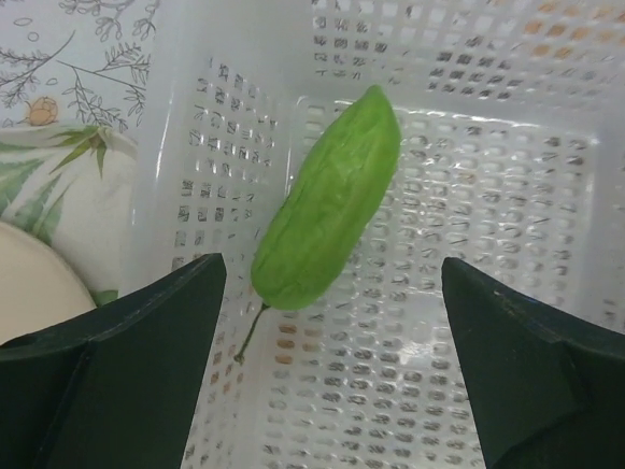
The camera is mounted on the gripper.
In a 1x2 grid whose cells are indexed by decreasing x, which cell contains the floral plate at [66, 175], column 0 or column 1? Column 1
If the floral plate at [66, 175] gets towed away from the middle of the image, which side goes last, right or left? Right
